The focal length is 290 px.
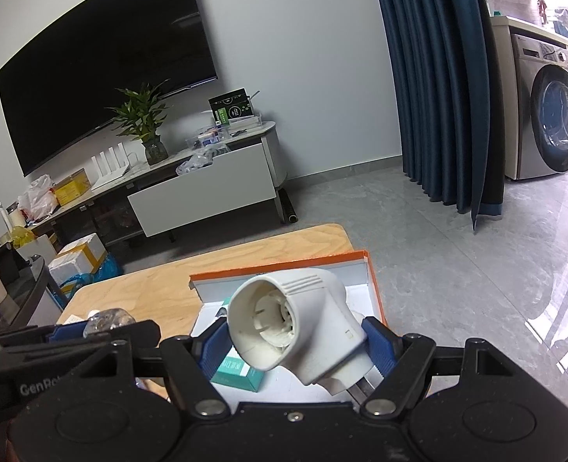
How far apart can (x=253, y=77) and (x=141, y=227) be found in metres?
0.94

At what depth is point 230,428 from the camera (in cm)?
4.7

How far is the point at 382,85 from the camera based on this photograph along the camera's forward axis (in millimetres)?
1399

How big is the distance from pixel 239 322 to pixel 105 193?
4.525 ft

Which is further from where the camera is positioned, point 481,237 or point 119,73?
point 119,73

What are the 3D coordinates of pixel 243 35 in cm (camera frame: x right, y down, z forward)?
(-21.3, -99.8, 123.4)

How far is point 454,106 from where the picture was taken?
0.90m

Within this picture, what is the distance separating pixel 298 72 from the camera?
53.49 inches

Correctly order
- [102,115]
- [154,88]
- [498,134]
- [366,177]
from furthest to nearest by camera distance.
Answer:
[366,177] → [102,115] → [154,88] → [498,134]

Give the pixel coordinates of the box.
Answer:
(366, 280)

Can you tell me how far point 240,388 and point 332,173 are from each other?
1.53 meters

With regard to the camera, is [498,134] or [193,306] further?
[498,134]

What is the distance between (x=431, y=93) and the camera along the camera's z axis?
39.11 inches

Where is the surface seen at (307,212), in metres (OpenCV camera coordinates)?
(0.116, -0.093, 1.431)

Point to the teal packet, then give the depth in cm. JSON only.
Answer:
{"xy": [237, 374], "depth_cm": 23.7}

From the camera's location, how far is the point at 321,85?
140.4 centimetres

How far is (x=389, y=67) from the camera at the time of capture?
1.34 m

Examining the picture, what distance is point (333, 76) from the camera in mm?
1374

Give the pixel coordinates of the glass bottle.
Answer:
(108, 319)

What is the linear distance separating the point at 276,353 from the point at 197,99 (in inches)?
60.66
